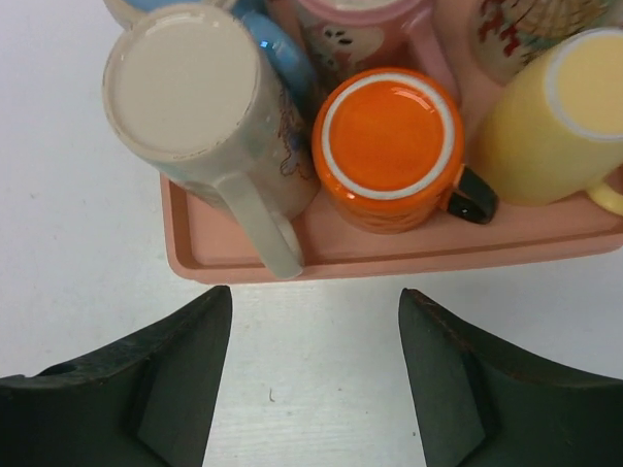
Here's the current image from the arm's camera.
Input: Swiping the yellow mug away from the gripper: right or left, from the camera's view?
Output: right
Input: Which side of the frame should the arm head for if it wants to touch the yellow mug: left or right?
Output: right
